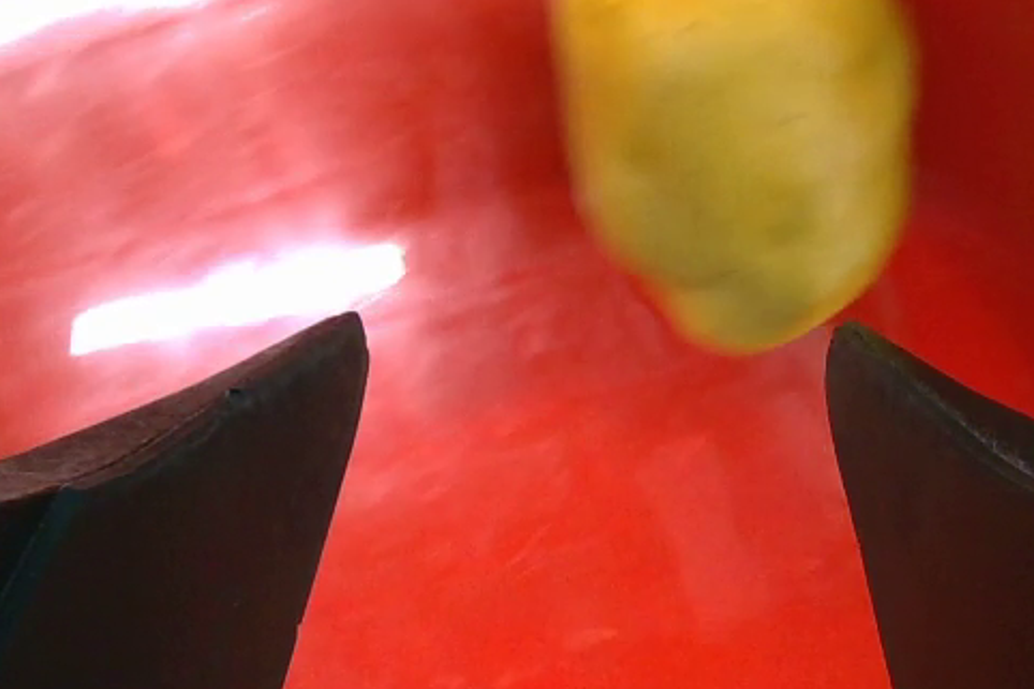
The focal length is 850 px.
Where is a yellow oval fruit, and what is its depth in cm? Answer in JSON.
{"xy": [732, 91], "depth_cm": 13.5}
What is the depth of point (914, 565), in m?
0.10
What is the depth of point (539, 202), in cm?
19.5
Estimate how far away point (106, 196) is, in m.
0.18
